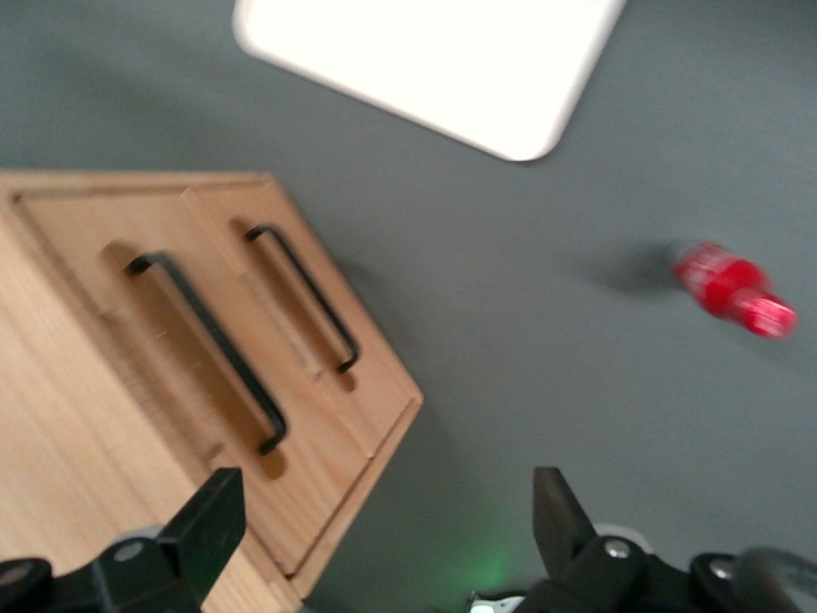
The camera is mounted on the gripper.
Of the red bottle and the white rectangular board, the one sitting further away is the white rectangular board.
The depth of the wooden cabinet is 350 mm.
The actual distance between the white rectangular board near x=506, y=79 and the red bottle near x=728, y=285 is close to 287 mm.
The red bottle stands 171 mm high.
